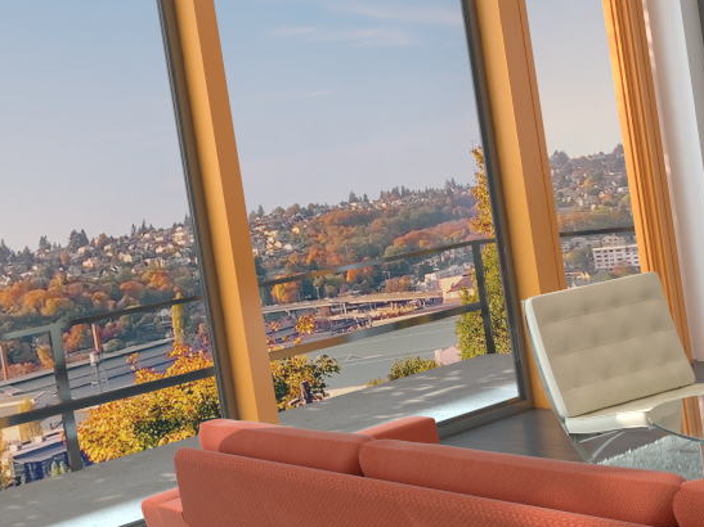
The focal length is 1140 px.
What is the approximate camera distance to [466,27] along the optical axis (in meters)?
6.42

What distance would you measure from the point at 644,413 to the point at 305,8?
2.71m

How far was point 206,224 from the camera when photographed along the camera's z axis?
5.29 metres

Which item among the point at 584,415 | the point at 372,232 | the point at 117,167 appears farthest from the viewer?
the point at 372,232

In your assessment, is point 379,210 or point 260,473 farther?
point 379,210

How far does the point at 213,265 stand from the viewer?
5.30 meters

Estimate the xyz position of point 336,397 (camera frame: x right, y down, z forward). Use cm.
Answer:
(-8, 67, 574)

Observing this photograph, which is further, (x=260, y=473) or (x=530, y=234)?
(x=530, y=234)

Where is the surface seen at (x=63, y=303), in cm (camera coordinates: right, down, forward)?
(-124, 17, 486)

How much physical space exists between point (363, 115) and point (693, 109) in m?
2.27

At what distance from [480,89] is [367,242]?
47.2 inches

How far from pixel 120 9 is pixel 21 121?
2.37 feet

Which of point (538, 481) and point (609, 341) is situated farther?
point (609, 341)

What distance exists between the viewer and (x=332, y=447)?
7.94 feet

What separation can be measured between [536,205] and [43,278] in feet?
9.41

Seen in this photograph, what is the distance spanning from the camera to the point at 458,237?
6315mm

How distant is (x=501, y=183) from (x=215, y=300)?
2.00m

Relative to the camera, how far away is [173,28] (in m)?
5.22

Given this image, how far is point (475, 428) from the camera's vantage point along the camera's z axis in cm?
624

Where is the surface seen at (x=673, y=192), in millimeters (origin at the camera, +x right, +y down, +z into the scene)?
(1995, -445, 7192)

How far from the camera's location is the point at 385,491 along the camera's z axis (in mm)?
2166

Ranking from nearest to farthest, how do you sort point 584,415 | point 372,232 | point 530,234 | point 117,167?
point 584,415 → point 117,167 → point 372,232 → point 530,234

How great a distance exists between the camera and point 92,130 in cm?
498
